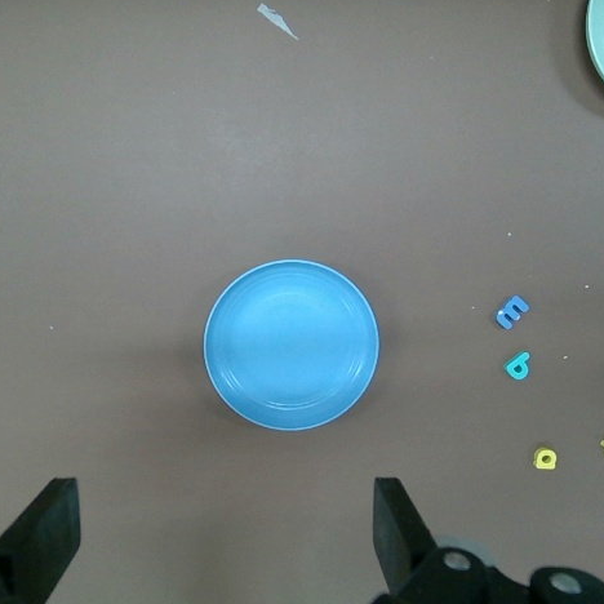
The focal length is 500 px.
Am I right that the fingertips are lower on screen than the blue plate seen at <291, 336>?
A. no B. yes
B
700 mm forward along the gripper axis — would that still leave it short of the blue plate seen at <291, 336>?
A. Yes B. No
B
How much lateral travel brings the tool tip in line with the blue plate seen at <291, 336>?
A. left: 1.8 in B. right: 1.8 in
B
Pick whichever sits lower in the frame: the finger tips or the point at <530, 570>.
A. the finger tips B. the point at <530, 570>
B
